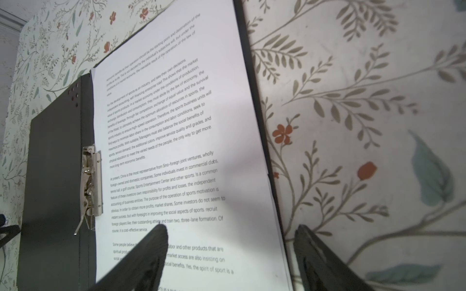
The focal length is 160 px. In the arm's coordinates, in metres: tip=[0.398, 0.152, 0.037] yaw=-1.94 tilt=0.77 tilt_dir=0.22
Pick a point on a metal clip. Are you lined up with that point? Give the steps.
Metal clip: pixel (91, 175)
Where the gripper would land if lowered straight down: (243, 224)
Gap right in the picture ≈ -0.197 m
Gap up in the picture ≈ 0.028 m
Picture right, in the arm's axes = (cos(yaw), sin(yaw)) = (cos(-1.94), sin(-1.94)) = (-0.361, -0.933)
Picture up, in the arm's axes = (-sin(yaw), cos(yaw)) = (0.933, -0.361)
Move = gap right * picture right + gap up * picture up = -0.197 * (-0.361, -0.933) + 0.028 * (0.933, -0.361) = (0.097, 0.174) m
New position = tip + move = (0.398, 0.152) + (0.097, 0.174) = (0.495, 0.326) m
Length of the move = sqrt(0.097^2 + 0.174^2) = 0.199 m
Lined up (within 0.02 m)? 0.199 >= 0.02, so no
